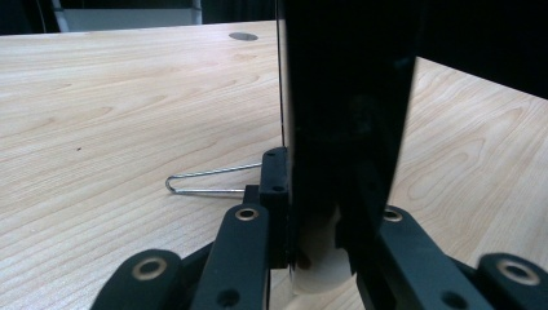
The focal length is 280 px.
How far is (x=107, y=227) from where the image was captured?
14.9 cm

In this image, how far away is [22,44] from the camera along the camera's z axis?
13.03 inches

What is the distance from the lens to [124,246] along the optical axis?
14.3 centimetres

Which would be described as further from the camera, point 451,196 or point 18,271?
point 451,196

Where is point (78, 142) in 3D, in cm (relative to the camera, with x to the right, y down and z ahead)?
(-14.2, -0.9, 20.2)

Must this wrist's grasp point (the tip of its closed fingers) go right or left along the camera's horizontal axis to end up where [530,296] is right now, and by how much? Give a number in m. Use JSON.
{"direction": "right", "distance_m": 0.036}

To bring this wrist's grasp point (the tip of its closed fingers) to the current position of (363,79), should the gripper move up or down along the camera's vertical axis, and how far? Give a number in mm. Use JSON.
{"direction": "up", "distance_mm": 19}

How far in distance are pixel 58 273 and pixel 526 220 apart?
0.932ft

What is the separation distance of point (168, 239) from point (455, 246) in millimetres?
168

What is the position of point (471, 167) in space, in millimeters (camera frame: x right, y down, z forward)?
(170, 10, 241)

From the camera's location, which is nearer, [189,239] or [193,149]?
[189,239]

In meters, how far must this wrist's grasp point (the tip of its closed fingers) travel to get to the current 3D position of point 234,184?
0.085

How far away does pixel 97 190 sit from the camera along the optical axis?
16.9 cm

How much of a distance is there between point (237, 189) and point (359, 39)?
0.507ft

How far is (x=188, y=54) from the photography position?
373 millimetres

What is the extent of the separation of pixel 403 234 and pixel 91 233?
15.1 centimetres

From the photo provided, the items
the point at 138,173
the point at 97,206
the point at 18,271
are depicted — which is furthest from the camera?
the point at 138,173

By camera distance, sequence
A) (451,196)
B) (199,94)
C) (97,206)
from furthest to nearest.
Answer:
(199,94) → (451,196) → (97,206)

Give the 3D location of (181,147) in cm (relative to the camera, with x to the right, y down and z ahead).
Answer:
(-7.0, -0.6, 21.2)

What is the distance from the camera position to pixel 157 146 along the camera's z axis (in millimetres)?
210

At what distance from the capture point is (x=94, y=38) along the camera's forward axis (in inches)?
15.00

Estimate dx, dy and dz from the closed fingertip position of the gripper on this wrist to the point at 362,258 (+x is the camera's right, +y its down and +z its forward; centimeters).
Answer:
(1.2, 1.8, -4.4)

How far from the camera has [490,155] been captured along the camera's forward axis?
0.262m

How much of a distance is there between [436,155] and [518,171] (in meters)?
0.073

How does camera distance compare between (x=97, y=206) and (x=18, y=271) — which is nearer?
(x=18, y=271)

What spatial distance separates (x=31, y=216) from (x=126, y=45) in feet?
0.965

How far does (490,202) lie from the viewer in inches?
8.14
